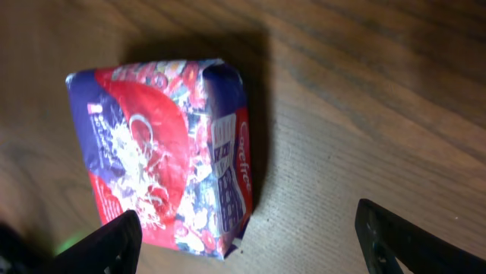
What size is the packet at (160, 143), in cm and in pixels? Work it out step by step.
Actual size ≈ 12.2 cm
Endpoints: (154, 61), (168, 247)
Size in the image = √((168 − 154)² + (247 − 61)²) = 187 px
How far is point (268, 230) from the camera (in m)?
0.206
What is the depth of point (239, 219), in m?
0.167
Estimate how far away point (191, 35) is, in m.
0.182
